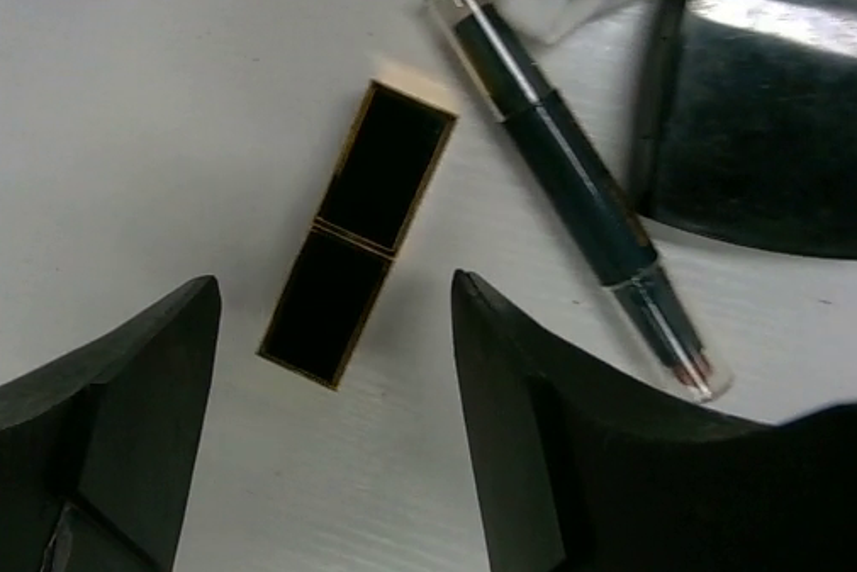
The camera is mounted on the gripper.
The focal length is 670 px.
[INFO] fingertip proximity the dark green cosmetic stick or the dark square compact: dark green cosmetic stick
